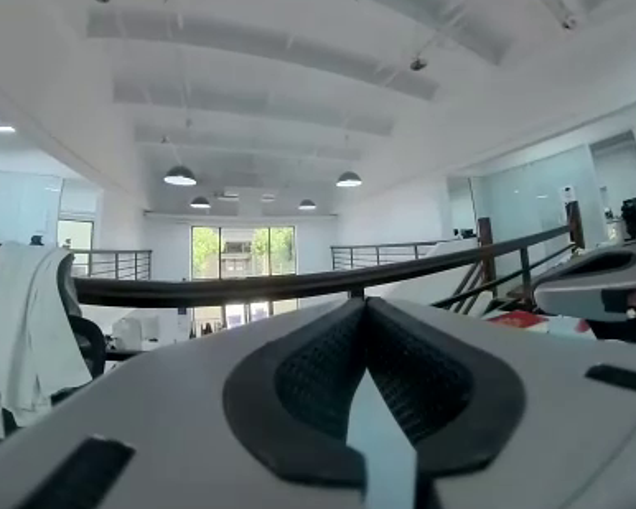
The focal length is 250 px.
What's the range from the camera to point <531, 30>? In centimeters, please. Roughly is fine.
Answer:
approx. 161cm
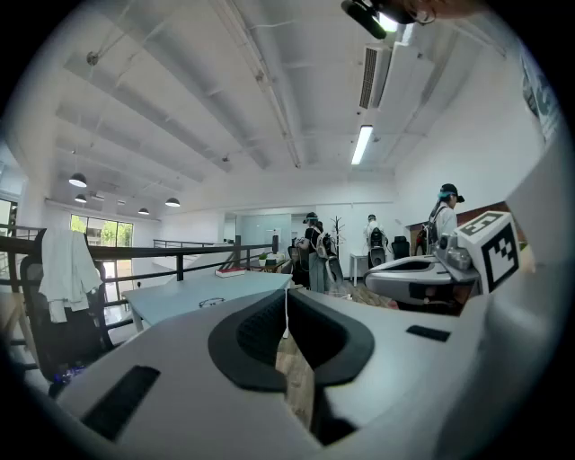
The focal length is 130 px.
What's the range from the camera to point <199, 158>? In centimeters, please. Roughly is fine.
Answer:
approx. 372cm
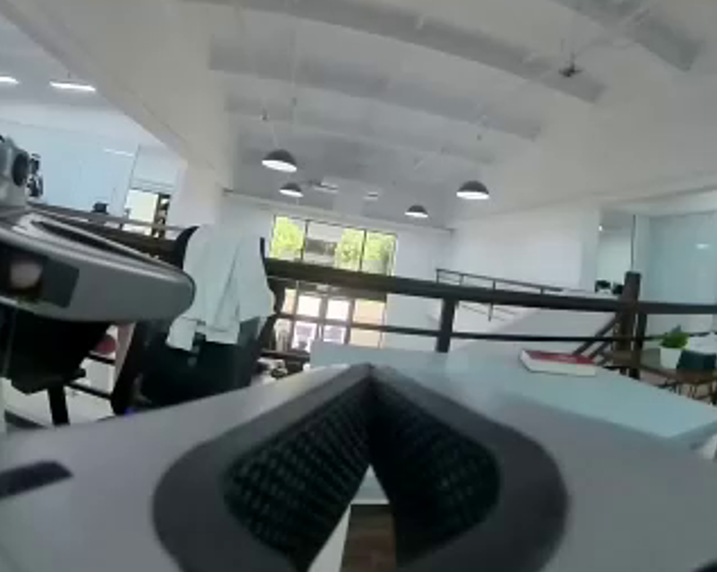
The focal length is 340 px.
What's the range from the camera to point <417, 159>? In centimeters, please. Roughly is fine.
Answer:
approx. 632cm
